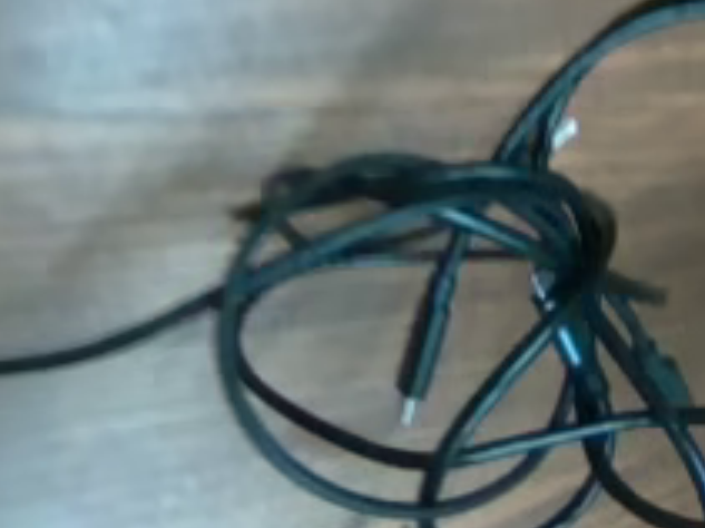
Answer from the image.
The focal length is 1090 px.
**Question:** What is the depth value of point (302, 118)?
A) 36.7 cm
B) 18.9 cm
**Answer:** A

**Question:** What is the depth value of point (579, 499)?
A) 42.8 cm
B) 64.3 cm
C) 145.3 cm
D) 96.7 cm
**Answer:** A

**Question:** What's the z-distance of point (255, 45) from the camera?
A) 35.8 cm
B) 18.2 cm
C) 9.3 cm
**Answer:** A

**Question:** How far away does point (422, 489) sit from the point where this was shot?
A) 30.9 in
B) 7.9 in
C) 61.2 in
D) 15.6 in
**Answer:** D

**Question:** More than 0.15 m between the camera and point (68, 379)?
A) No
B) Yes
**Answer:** B

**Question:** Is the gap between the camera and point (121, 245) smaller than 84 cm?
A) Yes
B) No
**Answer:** A

